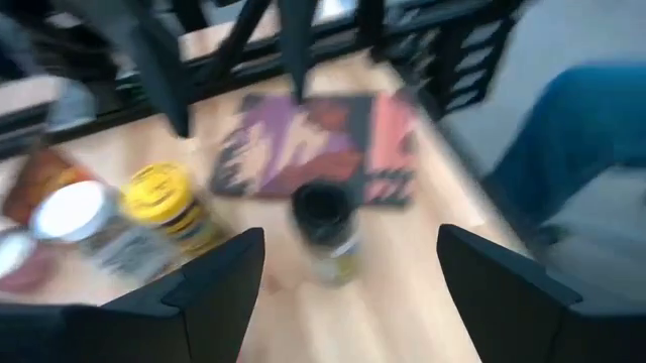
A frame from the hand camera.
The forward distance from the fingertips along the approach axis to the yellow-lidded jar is 113 millimetres.
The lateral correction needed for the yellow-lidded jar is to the left.
